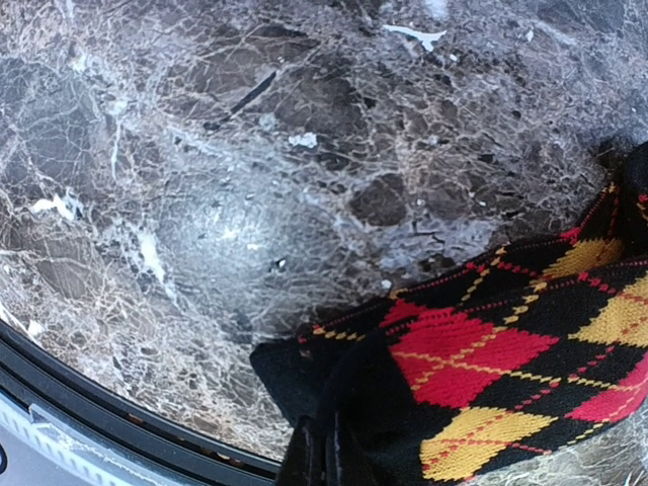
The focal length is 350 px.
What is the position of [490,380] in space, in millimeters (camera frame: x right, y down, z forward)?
(49, 38, 84)

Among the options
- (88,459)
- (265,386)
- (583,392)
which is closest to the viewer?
(583,392)

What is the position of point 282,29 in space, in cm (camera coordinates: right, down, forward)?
(-0.9, -6.1, 8.6)

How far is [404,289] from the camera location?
10.8cm

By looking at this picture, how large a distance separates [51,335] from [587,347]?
214mm

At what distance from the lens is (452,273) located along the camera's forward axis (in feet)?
0.340

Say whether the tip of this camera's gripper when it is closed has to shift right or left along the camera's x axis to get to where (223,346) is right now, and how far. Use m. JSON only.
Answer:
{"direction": "left", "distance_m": 0.036}

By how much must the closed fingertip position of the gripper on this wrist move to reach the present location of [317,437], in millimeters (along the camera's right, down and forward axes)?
(-2, -4, -14)

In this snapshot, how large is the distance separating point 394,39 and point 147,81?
0.076m

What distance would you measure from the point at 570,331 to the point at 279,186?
9.4 cm

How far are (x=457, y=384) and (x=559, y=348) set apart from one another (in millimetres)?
31

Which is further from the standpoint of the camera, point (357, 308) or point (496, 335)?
point (357, 308)

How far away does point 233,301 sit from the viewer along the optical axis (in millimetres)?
116

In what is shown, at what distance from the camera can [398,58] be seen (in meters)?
0.087

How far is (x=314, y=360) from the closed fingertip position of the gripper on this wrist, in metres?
0.022

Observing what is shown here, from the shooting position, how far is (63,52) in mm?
89

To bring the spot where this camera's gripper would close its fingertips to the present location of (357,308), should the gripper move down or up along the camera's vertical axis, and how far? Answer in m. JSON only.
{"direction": "up", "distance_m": 0.031}

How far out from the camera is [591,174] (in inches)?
3.61

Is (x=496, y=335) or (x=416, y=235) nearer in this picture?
(x=496, y=335)

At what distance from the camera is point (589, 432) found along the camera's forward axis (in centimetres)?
8.1

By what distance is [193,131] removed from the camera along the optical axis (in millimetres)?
98

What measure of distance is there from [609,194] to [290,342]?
122mm

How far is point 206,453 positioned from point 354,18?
0.641ft

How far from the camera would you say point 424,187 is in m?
0.099

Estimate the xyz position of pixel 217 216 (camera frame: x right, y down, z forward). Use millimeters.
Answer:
(-31, -9, 106)

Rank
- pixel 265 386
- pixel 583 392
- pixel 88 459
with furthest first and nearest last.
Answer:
pixel 88 459 > pixel 265 386 > pixel 583 392

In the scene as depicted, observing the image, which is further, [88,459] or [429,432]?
[88,459]
